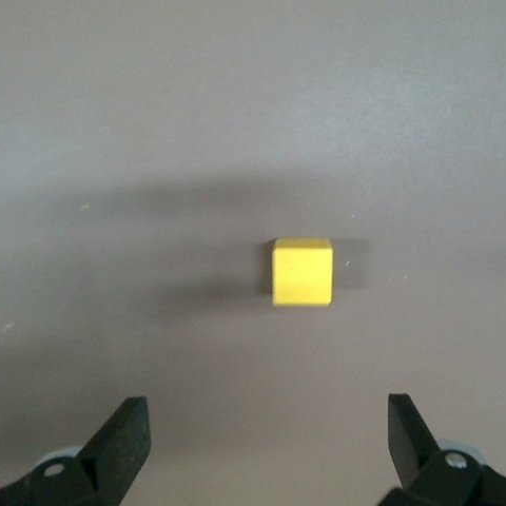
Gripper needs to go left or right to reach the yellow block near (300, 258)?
right
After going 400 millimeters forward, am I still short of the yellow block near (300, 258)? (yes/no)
no
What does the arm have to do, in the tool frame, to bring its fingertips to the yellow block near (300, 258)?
right 17 millimeters, up 35 millimeters, forward 184 millimeters
